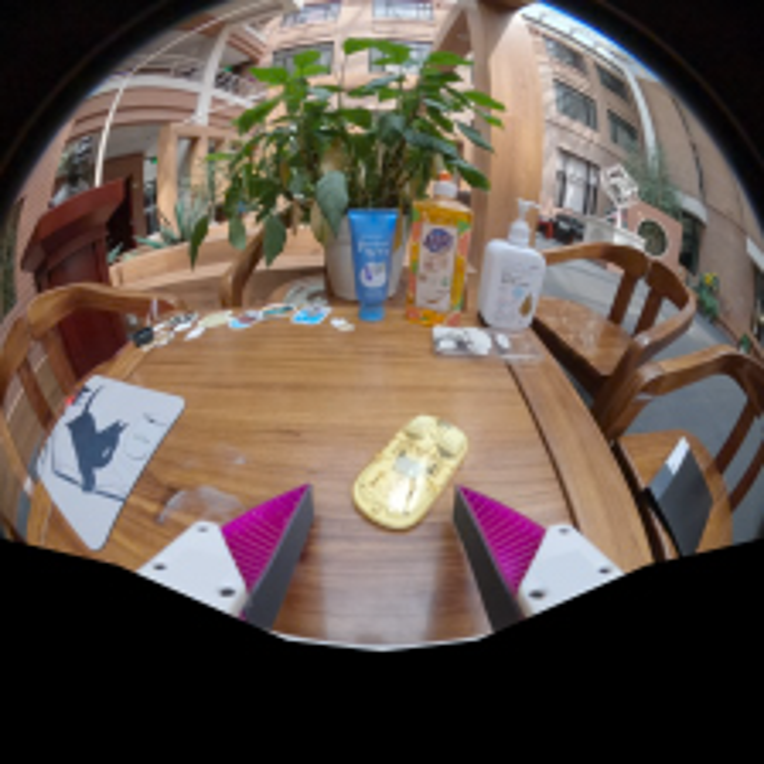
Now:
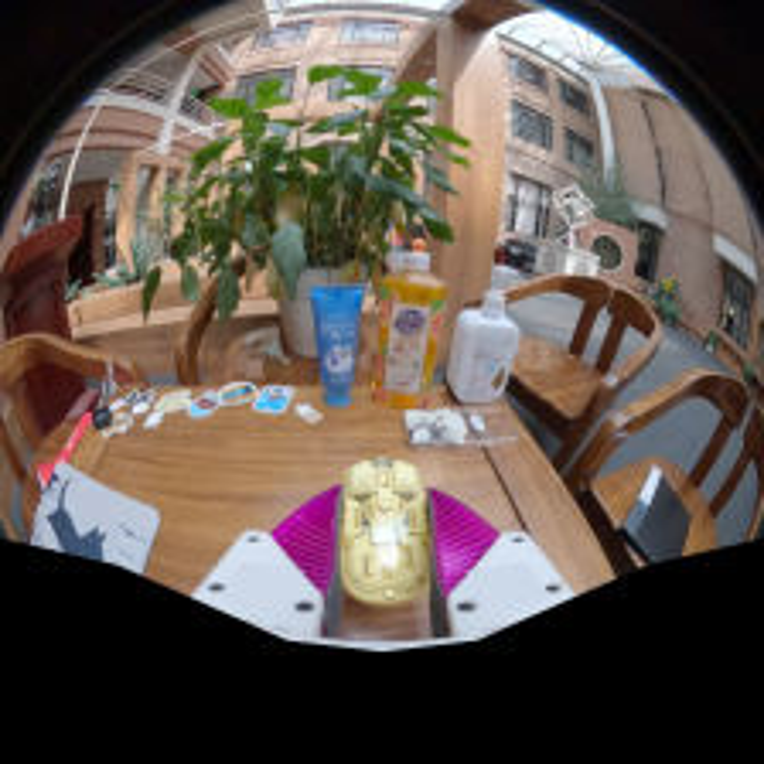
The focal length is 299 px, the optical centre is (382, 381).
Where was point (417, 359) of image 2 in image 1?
[446, 277]
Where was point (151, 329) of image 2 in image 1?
[197, 281]
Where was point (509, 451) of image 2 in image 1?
[533, 370]
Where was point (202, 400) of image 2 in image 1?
[243, 316]
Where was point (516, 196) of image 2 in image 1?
[565, 172]
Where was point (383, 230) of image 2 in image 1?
[424, 182]
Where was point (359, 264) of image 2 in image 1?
[401, 211]
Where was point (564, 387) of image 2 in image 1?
[600, 348]
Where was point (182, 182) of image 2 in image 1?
[224, 149]
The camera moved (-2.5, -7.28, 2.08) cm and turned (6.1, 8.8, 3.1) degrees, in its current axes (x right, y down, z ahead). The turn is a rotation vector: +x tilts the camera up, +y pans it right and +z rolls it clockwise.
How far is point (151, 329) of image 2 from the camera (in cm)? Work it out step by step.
Match in image 1: (197, 281)
Lens distortion: too large to triangulate
Estimated depth ≈ 125.1 cm
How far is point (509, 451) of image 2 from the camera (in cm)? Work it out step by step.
Match in image 1: (533, 370)
Lens distortion: too large to triangulate
Estimated depth ≈ 34.3 cm
